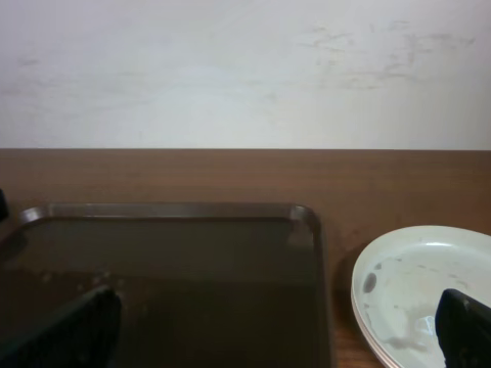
Is the tray seen at <212, 266> to the gripper's left or to its right?
A. left
B. right
A
How far does the hand need to go straight ahead to be even with the tray seen at <212, 266>?
A. 14 cm
B. 21 cm
B
Figure out whether the plate seen at <423, 260> lies left or right of the hand.
A. left
B. right
B
Forward distance along the approach axis, fingertips to the plate seen at <423, 260>?
A. 8 cm
B. 12 cm
C. 20 cm
C
